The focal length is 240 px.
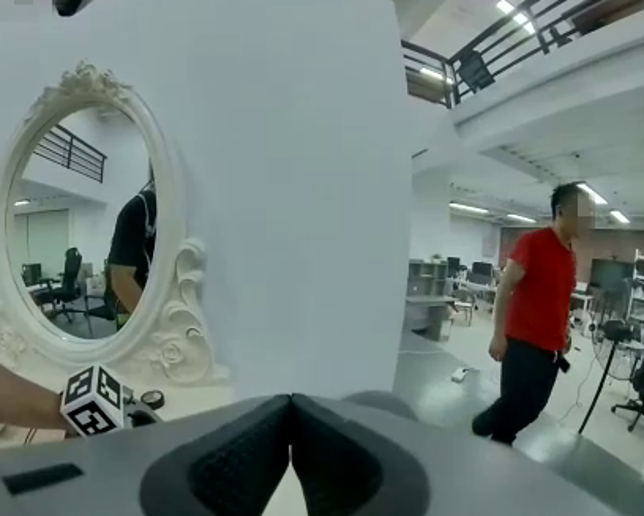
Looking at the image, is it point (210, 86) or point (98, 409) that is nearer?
point (98, 409)

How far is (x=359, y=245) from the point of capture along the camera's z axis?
0.583 m

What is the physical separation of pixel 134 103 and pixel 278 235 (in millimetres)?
429

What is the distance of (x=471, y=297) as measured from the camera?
4.733 m

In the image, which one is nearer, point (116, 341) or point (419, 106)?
point (116, 341)

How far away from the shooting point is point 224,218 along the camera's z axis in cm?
47.2

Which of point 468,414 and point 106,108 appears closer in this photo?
point 106,108

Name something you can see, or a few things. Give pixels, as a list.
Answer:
- ornate white oval mirror [87, 221]

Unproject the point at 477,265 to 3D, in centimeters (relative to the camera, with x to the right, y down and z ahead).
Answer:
(330.5, 11.4, 468.6)

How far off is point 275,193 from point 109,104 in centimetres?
43.6

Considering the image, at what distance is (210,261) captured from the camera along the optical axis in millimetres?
466

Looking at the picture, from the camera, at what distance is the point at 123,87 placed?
1.155 ft

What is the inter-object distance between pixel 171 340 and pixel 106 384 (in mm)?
208

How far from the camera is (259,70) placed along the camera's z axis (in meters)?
0.473

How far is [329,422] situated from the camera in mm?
78

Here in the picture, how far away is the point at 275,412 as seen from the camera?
0.087 metres

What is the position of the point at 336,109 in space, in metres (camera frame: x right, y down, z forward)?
(0.042, -0.362, 0.543)

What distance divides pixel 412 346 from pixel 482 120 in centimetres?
285.4
